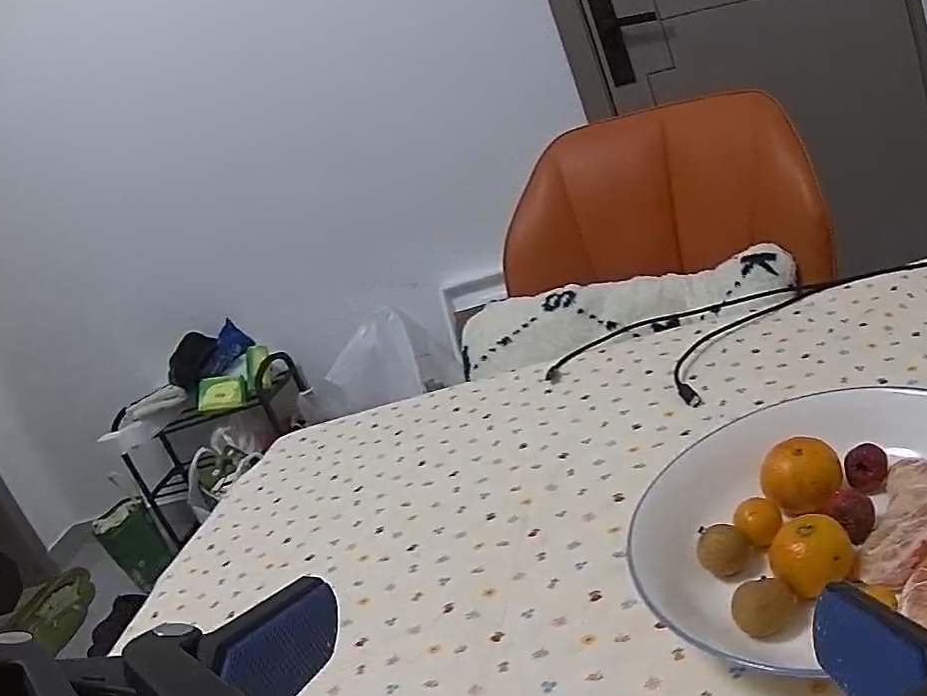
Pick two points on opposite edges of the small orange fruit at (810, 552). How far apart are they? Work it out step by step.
Real size: about 3.6 cm
Opposite edges: (776, 575), (844, 531)
Size in the image = sqrt((844 - 776)^2 + (575 - 531)^2) = 81 px
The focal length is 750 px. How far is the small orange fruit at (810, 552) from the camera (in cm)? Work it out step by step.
Distance = focal length * real size / size in the image = 750 * 3.6 / 81 = 33.3 cm
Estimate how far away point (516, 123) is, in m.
1.757
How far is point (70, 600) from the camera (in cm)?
215.8
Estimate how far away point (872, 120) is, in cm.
166.3
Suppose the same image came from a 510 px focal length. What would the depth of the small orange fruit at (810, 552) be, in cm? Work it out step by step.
Distance = focal length * real size / size in the image = 510 * 3.6 / 81 = 22.7 cm
